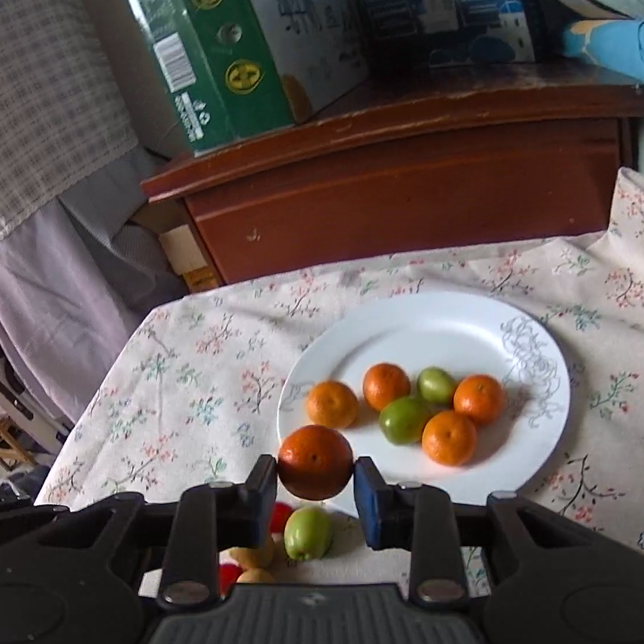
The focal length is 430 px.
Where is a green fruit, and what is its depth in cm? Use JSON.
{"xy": [308, 532], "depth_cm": 22.5}
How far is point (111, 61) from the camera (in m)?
0.59
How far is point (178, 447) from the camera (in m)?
0.34
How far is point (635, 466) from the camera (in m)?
0.20
